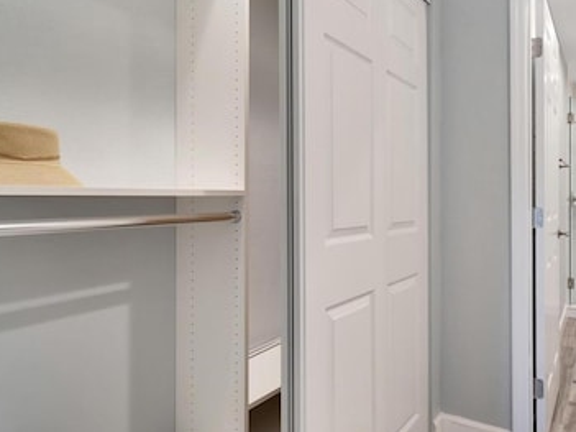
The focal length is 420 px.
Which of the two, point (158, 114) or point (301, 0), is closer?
point (301, 0)

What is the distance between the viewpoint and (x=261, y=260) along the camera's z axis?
2.05 metres

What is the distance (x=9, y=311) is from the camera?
4.40 feet

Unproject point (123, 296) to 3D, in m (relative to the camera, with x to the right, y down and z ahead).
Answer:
(-0.54, 0.27, 1.58)

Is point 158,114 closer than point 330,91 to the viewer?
No

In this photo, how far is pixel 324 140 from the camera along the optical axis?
1249 mm

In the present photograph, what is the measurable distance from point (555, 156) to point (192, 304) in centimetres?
201

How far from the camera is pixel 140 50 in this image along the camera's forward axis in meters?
1.60

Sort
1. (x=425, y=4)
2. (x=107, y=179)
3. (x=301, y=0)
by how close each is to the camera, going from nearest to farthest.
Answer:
(x=301, y=0), (x=107, y=179), (x=425, y=4)

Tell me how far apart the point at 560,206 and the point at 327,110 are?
7.52 ft

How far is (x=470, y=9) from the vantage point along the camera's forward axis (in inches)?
74.0

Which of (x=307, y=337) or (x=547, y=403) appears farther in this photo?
(x=547, y=403)

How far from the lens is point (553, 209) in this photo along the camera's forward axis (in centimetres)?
215

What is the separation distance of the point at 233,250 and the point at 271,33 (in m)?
1.12

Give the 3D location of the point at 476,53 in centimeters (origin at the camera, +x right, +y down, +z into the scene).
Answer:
(90, -78, 187)

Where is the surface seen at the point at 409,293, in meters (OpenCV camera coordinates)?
(0.53, 0.33, 1.76)

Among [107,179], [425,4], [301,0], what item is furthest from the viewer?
[425,4]

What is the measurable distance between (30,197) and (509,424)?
2.07m

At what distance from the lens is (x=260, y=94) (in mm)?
2017

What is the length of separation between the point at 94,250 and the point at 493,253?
1.62 meters

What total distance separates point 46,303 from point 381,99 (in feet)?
4.14

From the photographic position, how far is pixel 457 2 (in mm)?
1920

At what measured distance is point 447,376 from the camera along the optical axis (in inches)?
79.8
